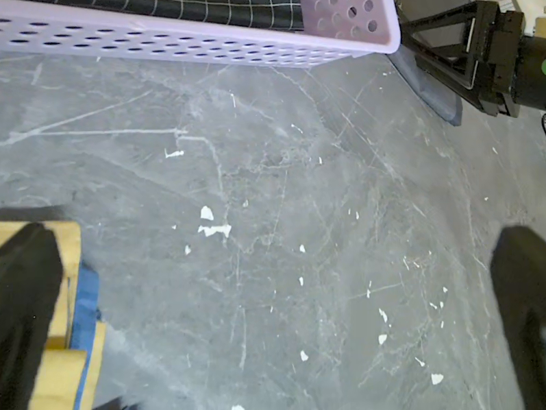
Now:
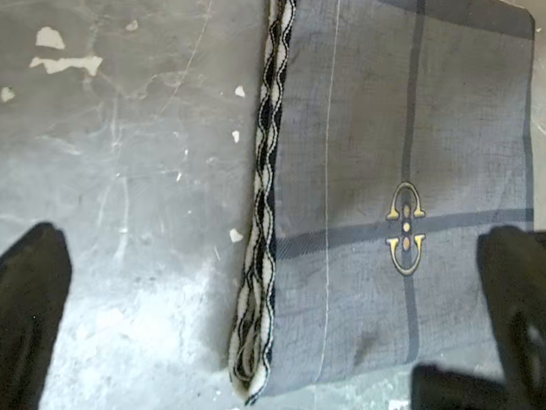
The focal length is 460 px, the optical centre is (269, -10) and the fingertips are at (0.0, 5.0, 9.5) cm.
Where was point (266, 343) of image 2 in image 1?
out of view
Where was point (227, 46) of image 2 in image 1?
[294, 216]
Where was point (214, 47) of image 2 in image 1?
[287, 217]
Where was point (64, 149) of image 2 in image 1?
[214, 287]
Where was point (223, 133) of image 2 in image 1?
[294, 278]
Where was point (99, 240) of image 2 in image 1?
[231, 352]
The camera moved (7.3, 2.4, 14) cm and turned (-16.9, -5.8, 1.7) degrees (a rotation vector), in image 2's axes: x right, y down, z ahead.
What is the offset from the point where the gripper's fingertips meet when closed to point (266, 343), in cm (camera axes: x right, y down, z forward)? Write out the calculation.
In image 1: out of view, so can't triangulate
Estimated depth ~ 17.7 cm
Right of the camera ~ -0.1 cm
Down from the camera ~ 12.7 cm
From the fingertips = (right, down, depth) - fingertips = (-0.1, 12.7, 17.7) - (0.0, 5.0, 9.5) = (-0.1, 7.7, 8.2) cm
Between the fingers? no
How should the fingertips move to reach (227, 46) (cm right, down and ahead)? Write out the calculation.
In image 1: (294, 216)
Lens distortion: small
Without the rotation = (294, 216) rotated by (16.9, 5.8, -1.7) degrees = (341, 65)
Parallax in x = 341 - 227 = 114 px
Pixels from centre = 341 - 269 = 72 px
Depth = (focal length * move right - pixels from centre * move ahead) / parallax = (460 * 7.3 - 72 * 14) / 114 = (3358 - 1008) / 114 = 2350 / 114 = 20.6 cm
Right of the camera ~ -1.9 cm
Down from the camera ~ 2.3 cm
From the fingertips = (right, down, depth) - fingertips = (-1.9, 2.3, 20.6) - (0.0, 5.0, 9.5) = (-1.9, -2.7, 11.1) cm
Between the fingers? no
